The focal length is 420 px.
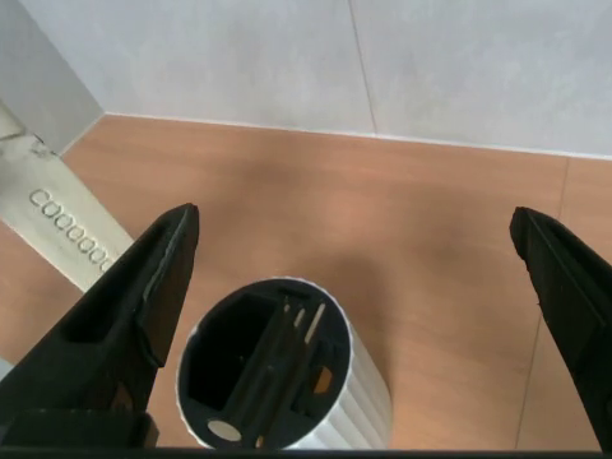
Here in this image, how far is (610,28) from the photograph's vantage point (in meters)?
0.476

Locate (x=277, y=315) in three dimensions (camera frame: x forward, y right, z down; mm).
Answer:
(342, -23, 70)

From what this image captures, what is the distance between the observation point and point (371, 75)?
684 mm

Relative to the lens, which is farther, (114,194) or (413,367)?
(114,194)

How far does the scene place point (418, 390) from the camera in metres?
0.481

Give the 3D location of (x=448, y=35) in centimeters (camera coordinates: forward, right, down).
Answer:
(57.1, 19.9, -27.3)

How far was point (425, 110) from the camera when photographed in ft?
2.282

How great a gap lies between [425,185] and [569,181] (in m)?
0.213

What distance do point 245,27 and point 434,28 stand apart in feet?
1.087

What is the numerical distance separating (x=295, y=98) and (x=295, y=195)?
0.663ft

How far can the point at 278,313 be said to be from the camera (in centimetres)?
34.4

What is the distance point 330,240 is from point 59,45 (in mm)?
846

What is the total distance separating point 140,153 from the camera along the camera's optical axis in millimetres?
1012

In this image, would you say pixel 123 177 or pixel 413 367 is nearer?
pixel 413 367

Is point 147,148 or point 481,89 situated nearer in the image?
point 481,89

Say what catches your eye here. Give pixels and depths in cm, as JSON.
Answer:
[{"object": "holder", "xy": [360, 407], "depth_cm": 32.3}]

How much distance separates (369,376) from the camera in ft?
1.150

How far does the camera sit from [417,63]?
62.5 centimetres
